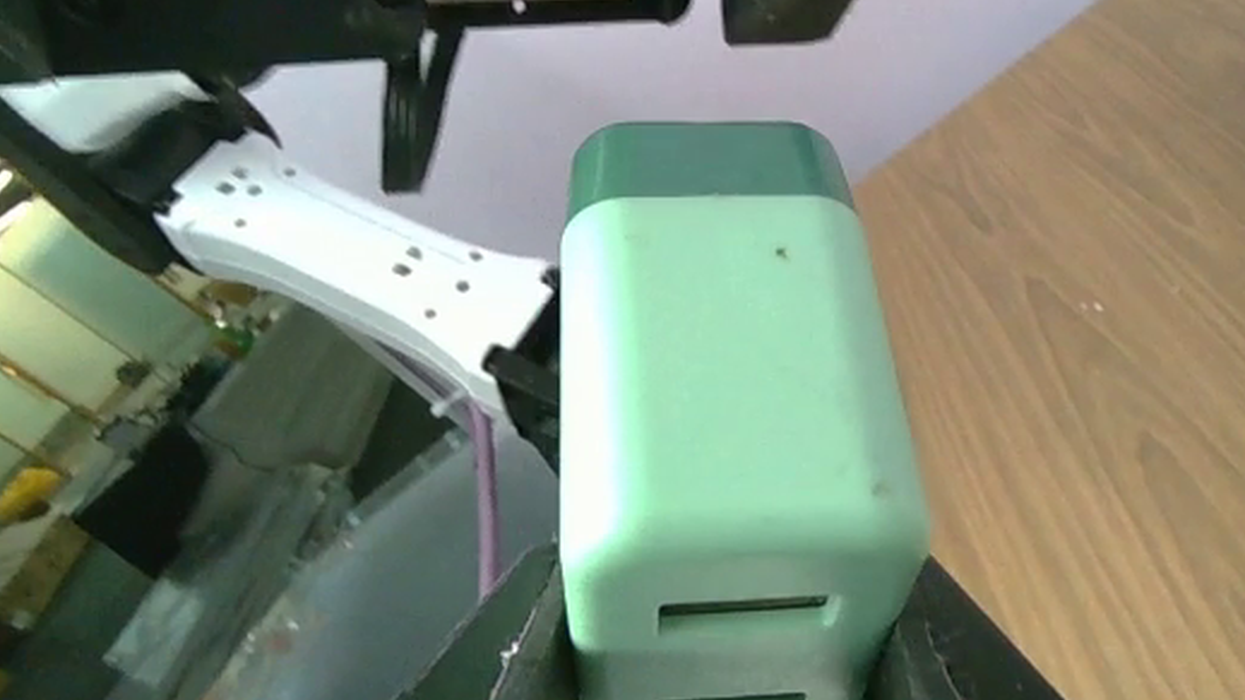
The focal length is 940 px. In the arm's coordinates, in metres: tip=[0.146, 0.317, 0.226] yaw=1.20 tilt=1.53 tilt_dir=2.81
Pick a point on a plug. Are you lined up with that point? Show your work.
Plug: pixel (731, 386)
Where the gripper would land if it went straight down: below the picture
Offset right in the picture: about 0.023 m
Offset up in the picture: about -0.014 m (as if seen from straight overhead; perspective puts the point's pixel above the landing spot)
Picture right, in the arm's axes = (cos(yaw), sin(yaw)) = (cos(1.20), sin(1.20)) = (0.362, 0.932)
Picture up, in the arm's axes = (-sin(yaw), cos(yaw)) = (-0.932, 0.362)
Move = offset right * picture right + offset up * picture up = 0.023 * (0.362, 0.932) + (-0.014) * (-0.932, 0.362) = (0.021, 0.016) m
Target = tip + move = (0.146, 0.317) + (0.021, 0.016) = (0.167, 0.333) m
Length of the move = sqrt(0.021^2 + 0.016^2) = 0.026 m
Lined up (within 0.02 m)? 0.026 >= 0.02, so no
